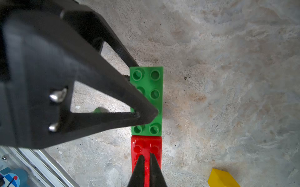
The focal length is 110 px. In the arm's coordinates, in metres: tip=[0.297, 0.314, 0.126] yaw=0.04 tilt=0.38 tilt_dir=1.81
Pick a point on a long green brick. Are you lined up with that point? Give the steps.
Long green brick: at (155, 84)
Spot straight below the gripper: (146, 152)
Gap right in the image ≈ 0.009 m
Gap up in the image ≈ 0.063 m
Image right, in the arm's axes = (cos(yaw), sin(yaw)) = (cos(0.04), sin(0.04)) = (0.999, 0.040)
Image up, in the arm's axes = (-sin(yaw), cos(yaw)) = (-0.040, 0.999)
Move = gap right × image right + gap up × image up = 0.009 × (0.999, 0.040) + 0.063 × (-0.040, 0.999) = (0.006, 0.063) m
Target = tip + move = (0.297, 0.314) + (0.006, 0.063) = (0.303, 0.377) m
Length of the move = √(0.006² + 0.063²) = 0.063 m
Lined up (within 0.02 m)? 0.063 ≥ 0.02, so no
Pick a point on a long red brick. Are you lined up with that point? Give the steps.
Long red brick: at (146, 144)
Spot straight below the gripper: (146, 152)
Gap right in the image ≈ -0.001 m
Gap up in the image ≈ 0.007 m
Image right, in the arm's axes = (cos(yaw), sin(yaw)) = (cos(0.04), sin(0.04)) = (0.999, 0.040)
Image up, in the arm's axes = (-sin(yaw), cos(yaw)) = (-0.040, 0.999)
Move = gap right × image right + gap up × image up = -0.001 × (0.999, 0.040) + 0.007 × (-0.040, 0.999) = (-0.001, 0.007) m
Target = tip + move = (0.297, 0.314) + (-0.001, 0.007) = (0.296, 0.321) m
Length of the move = √((-0.001)² + 0.007²) = 0.007 m
Lined up (within 0.02 m)? 0.007 < 0.02, so yes
